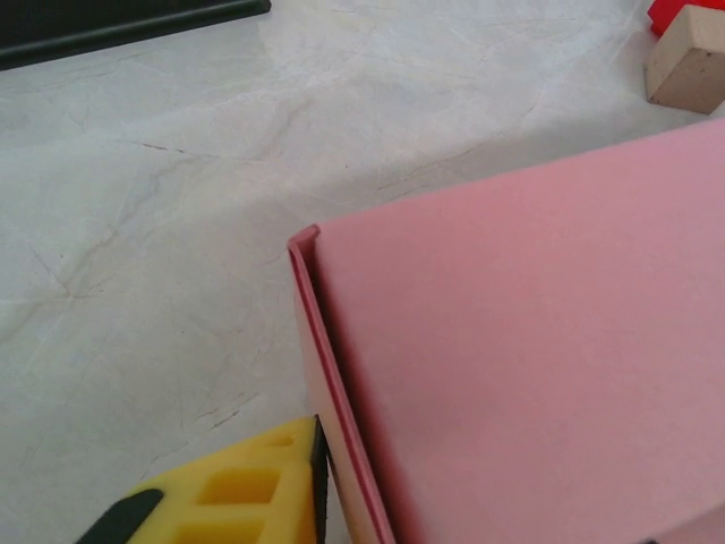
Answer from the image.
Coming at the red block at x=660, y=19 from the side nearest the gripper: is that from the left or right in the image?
Left.

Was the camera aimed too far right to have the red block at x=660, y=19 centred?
No.

